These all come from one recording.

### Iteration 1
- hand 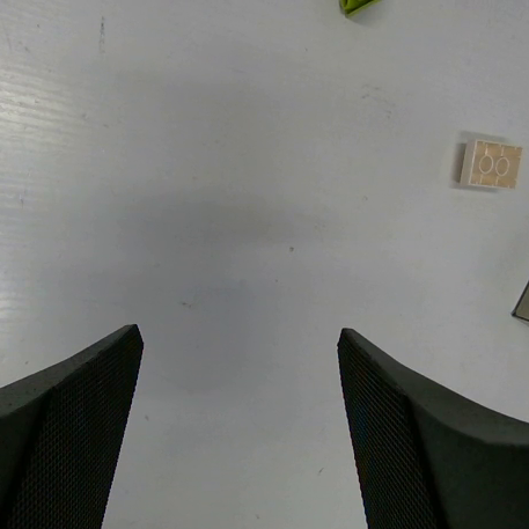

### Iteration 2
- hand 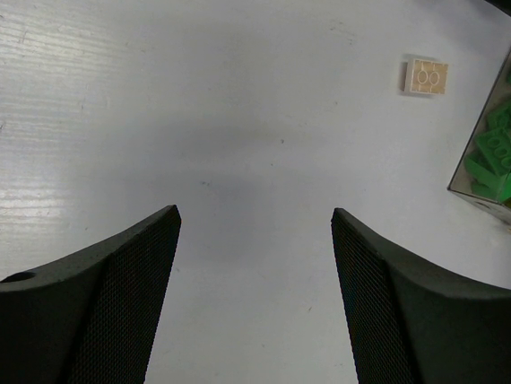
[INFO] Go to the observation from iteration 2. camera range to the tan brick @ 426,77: 0.338m
